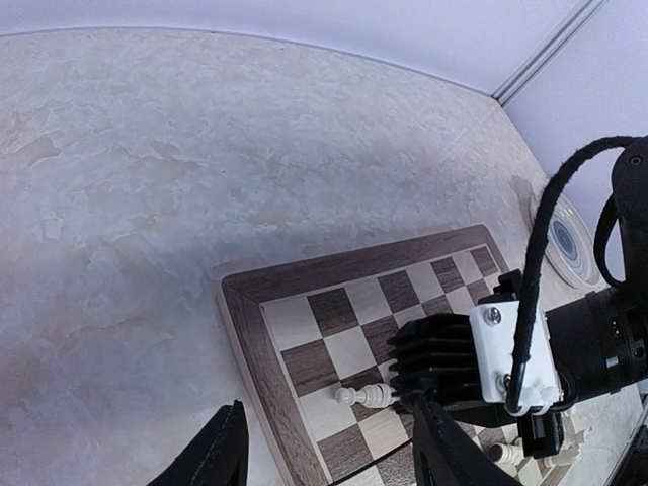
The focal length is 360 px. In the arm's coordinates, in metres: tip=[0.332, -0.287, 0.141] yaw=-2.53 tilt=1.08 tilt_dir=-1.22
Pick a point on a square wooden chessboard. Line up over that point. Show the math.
Square wooden chessboard: pixel (311, 323)
Spot straight below the gripper: (237, 431)
Gap right in the image ≈ 0.039 m
Gap up in the image ≈ 0.071 m
Image right, in the arm's axes = (cos(yaw), sin(yaw)) = (cos(-2.53), sin(-2.53)) = (-0.819, -0.574)
Image up, in the arm's axes = (-sin(yaw), cos(yaw)) = (0.574, -0.819)
Move = gap right × image right + gap up × image up = 0.039 × (-0.819, -0.574) + 0.071 × (0.574, -0.819) = (0.009, -0.081) m
Target = tip + move = (0.332, -0.287) + (0.009, -0.081) = (0.341, -0.368) m
Distance to move = √(0.009² + (-0.081)²) = 0.081 m
Already lined up (within 0.02 m)? 0.081 ≥ 0.02, so no
